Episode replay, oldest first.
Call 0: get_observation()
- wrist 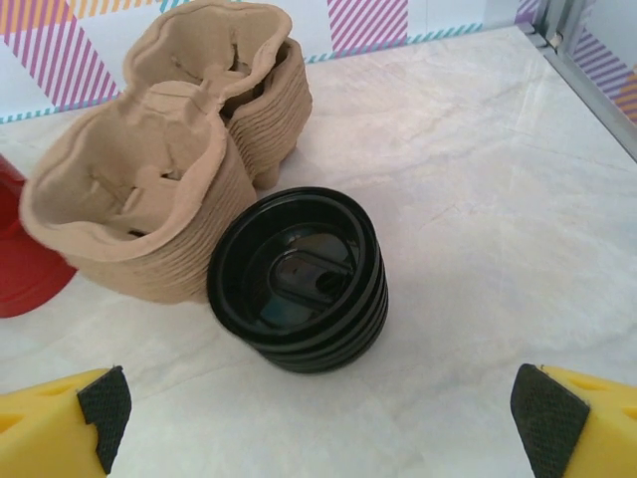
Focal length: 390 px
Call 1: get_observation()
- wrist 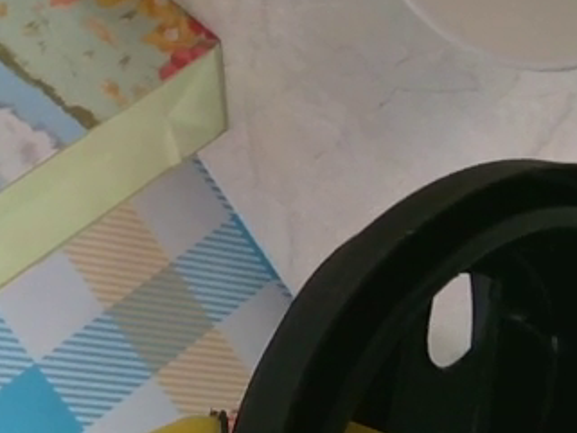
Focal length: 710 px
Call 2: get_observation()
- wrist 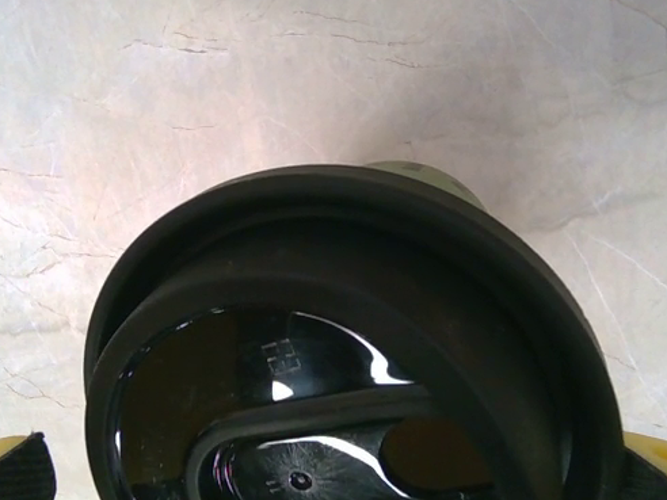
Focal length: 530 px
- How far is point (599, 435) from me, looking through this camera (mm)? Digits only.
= 77
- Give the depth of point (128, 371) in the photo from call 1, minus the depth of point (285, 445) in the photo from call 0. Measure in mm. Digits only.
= 538
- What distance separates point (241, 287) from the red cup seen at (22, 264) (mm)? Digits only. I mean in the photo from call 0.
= 168
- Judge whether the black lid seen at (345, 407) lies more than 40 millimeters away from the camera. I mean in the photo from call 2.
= Yes.
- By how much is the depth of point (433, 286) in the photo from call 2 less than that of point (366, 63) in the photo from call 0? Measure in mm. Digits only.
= 349
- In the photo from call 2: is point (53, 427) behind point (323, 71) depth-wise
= Yes.
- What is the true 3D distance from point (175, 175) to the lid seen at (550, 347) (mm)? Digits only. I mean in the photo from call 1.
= 673
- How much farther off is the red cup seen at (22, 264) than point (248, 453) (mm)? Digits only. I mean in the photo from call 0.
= 56
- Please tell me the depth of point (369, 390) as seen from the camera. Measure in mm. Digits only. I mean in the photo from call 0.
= 219
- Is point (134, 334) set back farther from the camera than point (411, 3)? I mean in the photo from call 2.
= No.
